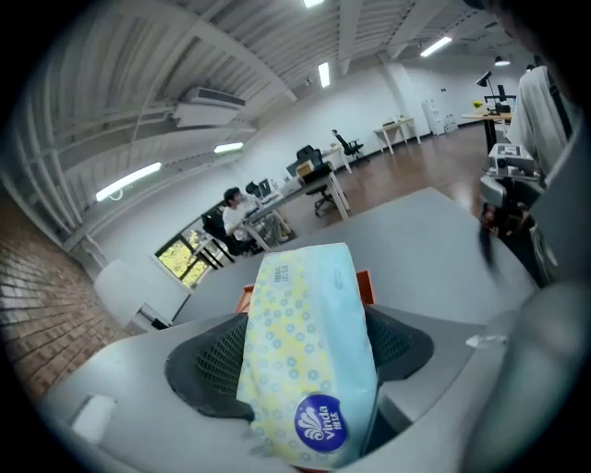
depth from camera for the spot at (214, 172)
4.046 m

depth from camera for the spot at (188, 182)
3.243 m

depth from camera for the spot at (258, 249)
2.339 m

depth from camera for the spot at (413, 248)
0.230 m

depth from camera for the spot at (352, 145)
3.427 m

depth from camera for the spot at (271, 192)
1.908 m

